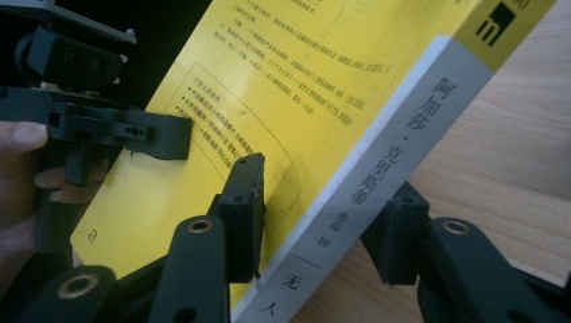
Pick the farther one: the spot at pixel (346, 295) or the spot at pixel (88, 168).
the spot at pixel (88, 168)
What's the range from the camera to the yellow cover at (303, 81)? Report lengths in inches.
around 4.2 inches
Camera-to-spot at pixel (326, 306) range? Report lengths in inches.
around 6.2 inches
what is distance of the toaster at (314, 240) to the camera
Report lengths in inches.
can't see any toaster
